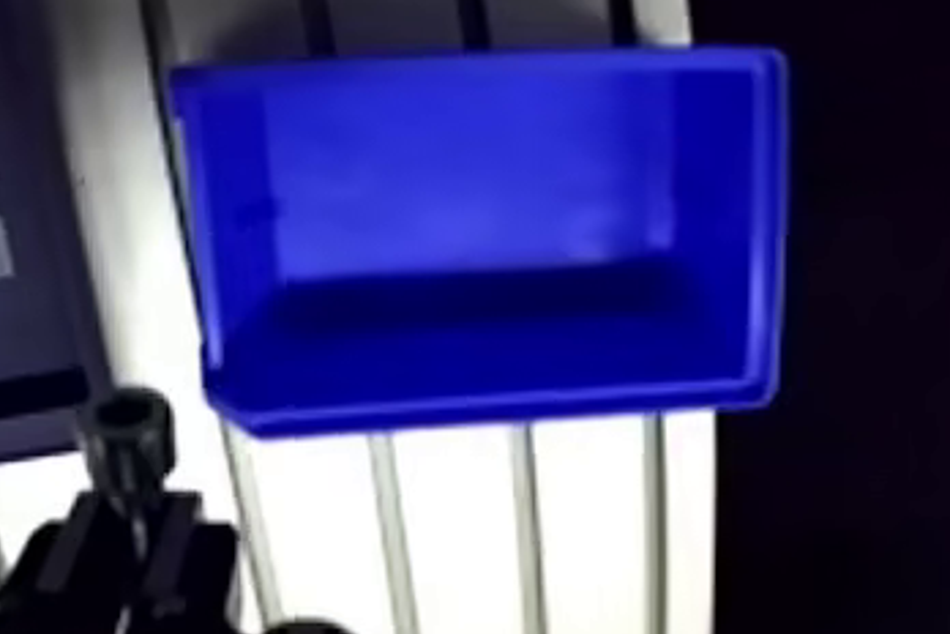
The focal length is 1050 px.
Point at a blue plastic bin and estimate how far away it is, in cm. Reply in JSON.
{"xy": [487, 219], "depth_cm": 34.1}
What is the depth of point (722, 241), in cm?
30.0
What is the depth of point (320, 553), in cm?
38.4
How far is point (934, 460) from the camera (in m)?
1.450
